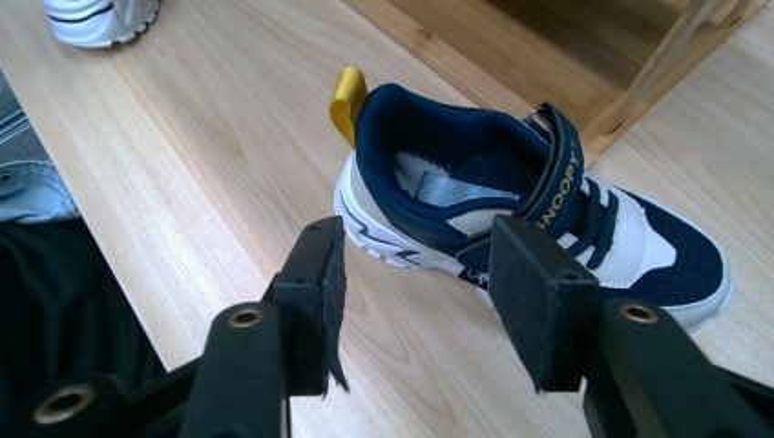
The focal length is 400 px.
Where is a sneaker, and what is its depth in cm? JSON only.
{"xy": [449, 166], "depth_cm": 21.8}
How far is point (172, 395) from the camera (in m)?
0.063
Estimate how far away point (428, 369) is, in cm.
23.1
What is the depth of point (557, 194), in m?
0.167
